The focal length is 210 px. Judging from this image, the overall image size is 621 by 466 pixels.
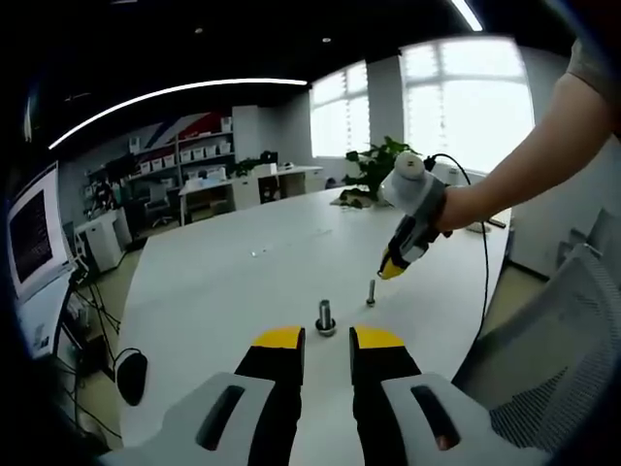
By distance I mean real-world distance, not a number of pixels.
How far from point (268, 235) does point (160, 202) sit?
4937mm

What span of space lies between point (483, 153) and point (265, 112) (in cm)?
542.2

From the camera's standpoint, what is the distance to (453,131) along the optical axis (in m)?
1.934

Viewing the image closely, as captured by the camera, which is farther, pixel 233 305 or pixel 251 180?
pixel 251 180

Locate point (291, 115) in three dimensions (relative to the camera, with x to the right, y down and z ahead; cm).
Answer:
(-85.6, -310.6, 455.2)

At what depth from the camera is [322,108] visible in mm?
3689

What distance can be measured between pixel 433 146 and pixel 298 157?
3.379 meters

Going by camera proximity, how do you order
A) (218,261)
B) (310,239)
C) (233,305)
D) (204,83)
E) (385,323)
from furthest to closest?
(204,83), (310,239), (218,261), (233,305), (385,323)

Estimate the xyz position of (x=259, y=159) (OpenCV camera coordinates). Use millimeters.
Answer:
(-1189, -1395, 3417)

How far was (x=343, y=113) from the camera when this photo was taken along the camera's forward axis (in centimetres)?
331.9

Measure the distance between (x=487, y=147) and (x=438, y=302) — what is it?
7.878 feet

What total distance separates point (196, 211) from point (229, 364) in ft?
14.253

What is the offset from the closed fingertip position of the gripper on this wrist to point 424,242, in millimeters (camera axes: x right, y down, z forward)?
(141, -43, 139)

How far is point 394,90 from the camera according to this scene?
222.2 centimetres

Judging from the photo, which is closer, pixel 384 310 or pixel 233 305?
pixel 384 310

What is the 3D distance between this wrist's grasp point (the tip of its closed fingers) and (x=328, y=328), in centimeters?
22.3

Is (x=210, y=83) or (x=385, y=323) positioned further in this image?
(x=210, y=83)

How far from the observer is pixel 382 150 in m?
0.988

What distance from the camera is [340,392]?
8.82 inches

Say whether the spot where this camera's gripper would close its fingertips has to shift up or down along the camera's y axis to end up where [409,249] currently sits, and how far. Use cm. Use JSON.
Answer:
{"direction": "up", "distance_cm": 3.1}

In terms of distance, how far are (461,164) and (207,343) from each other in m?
2.778

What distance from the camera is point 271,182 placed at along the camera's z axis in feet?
13.186

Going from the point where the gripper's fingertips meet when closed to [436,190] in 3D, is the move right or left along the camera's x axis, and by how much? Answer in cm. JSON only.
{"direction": "right", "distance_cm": 14.5}

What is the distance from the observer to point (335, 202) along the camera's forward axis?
113.1 centimetres

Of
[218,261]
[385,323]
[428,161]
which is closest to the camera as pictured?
[428,161]

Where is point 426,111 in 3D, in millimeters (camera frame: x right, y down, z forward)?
(1341, -1658, 2104)

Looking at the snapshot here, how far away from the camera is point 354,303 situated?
401mm
